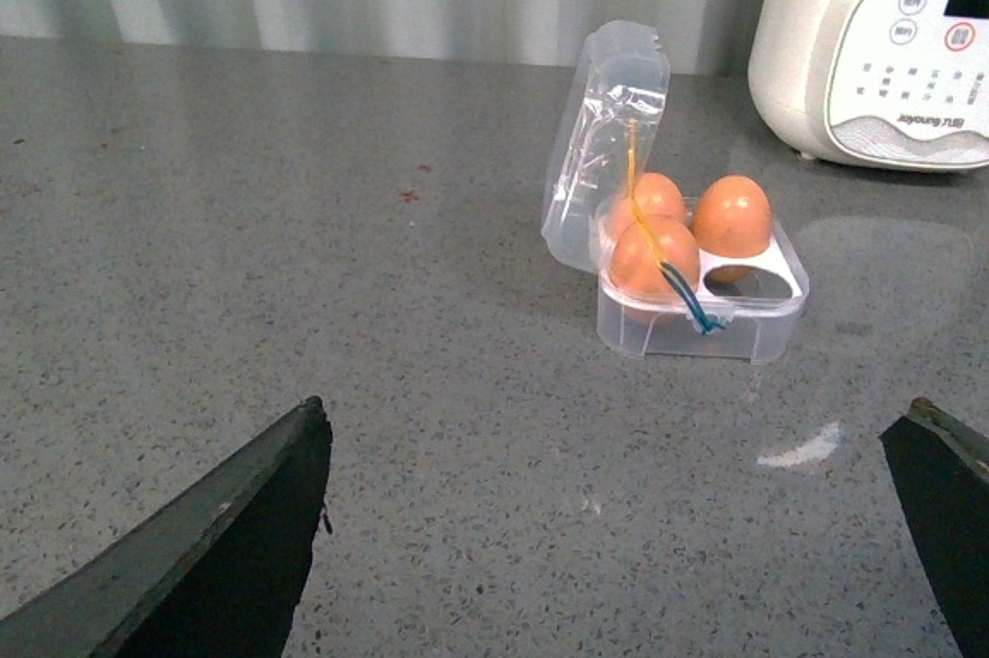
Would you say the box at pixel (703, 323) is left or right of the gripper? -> right
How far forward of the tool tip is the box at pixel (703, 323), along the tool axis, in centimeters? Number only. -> 17.7
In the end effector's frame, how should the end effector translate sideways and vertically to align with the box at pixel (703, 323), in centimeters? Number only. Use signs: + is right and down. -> (6.1, 10.0)
